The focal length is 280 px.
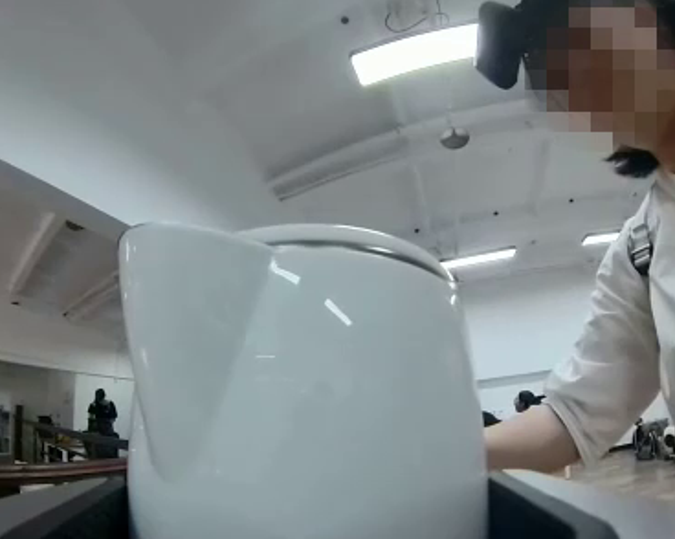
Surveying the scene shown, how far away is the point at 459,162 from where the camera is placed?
120.57 inches

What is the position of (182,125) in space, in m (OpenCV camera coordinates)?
(-1.137, -1.170, 1.942)

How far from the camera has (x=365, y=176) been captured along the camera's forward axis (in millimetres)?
3198

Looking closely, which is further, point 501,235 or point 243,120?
point 501,235

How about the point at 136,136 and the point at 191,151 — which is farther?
the point at 191,151

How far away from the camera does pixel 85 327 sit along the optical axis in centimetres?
470.1

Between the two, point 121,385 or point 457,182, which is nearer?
point 457,182

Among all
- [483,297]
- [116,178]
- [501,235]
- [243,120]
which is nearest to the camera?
[116,178]

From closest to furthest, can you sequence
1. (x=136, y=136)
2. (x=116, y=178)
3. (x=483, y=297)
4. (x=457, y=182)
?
(x=116, y=178) < (x=136, y=136) < (x=457, y=182) < (x=483, y=297)

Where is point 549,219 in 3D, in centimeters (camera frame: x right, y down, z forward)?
(303.8, -87.6, 366.5)

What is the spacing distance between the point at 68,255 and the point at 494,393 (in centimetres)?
742.0

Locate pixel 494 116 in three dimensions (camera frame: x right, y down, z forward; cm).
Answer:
(146.5, -150.7, 246.0)

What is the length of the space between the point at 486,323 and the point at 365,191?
3096 millimetres

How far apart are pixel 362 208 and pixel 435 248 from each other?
1.35m

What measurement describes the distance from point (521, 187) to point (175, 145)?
148.35 inches

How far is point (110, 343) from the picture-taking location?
5.13m

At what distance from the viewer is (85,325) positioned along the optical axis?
4.73 m

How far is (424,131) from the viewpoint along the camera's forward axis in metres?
2.61

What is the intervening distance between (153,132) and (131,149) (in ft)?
0.90

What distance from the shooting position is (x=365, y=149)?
9.098ft

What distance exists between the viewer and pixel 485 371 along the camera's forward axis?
4.24m

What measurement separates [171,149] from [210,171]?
0.39 meters

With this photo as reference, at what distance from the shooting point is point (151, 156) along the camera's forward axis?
63.19 inches
